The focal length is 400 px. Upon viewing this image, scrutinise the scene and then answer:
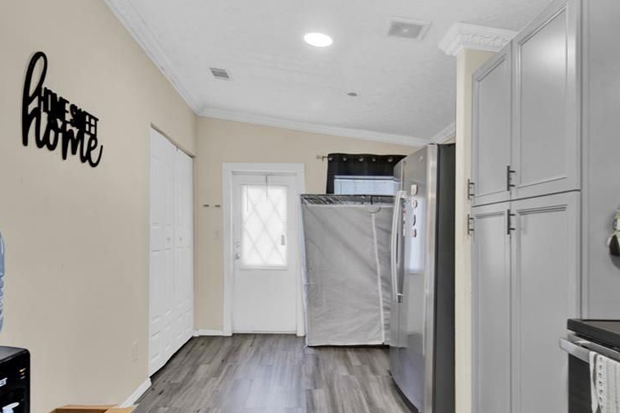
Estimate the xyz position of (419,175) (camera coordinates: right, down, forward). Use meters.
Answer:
(0.77, -0.21, 2.86)

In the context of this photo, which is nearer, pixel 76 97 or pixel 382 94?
pixel 76 97

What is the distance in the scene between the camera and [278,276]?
193 inches

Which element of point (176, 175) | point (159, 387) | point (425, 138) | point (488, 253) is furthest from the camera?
point (425, 138)

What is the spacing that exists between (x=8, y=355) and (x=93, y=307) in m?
1.14

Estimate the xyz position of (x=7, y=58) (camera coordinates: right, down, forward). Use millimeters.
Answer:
(-1259, -612, 1712)

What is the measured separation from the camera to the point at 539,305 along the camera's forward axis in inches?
65.1

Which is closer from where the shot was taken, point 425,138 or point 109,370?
point 109,370

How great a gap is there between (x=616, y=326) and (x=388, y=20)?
198 cm

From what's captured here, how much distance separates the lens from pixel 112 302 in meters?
2.60

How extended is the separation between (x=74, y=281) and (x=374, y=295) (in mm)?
3079

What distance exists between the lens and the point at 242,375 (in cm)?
346

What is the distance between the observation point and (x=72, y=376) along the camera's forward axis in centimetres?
207

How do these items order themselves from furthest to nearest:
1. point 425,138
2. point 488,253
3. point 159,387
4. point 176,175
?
point 425,138
point 176,175
point 159,387
point 488,253

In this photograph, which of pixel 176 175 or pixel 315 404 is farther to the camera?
pixel 176 175

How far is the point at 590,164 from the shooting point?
1.46 meters

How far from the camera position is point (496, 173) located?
209 centimetres

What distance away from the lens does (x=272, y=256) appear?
4922 mm

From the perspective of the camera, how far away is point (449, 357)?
260cm

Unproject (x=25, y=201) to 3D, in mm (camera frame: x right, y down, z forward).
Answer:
(-1269, -19, 1787)

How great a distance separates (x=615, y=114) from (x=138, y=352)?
10.4ft

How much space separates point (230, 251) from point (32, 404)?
3.15 m

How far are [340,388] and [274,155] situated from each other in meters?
2.85
